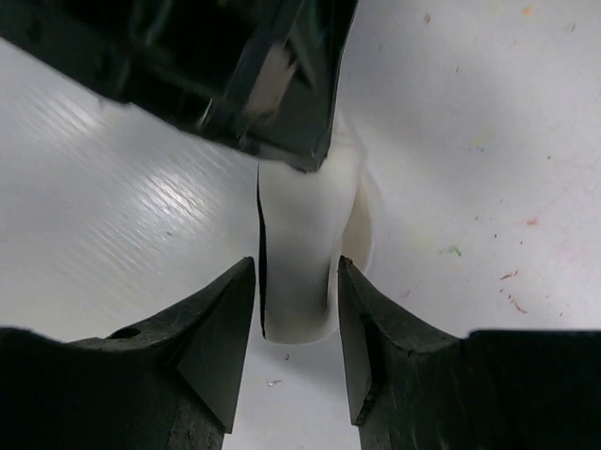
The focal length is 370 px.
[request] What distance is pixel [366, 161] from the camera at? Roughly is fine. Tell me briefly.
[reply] 16 cm.
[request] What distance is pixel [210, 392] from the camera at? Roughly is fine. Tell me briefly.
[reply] 9 cm.
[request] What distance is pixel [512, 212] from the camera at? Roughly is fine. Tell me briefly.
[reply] 17 cm.
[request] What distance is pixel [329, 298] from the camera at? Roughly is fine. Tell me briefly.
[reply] 15 cm.
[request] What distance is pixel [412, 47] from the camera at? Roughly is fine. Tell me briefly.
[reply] 16 cm.
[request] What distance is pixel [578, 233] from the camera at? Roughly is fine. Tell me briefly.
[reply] 18 cm.
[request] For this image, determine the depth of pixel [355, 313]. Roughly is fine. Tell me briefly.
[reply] It's about 9 cm away.
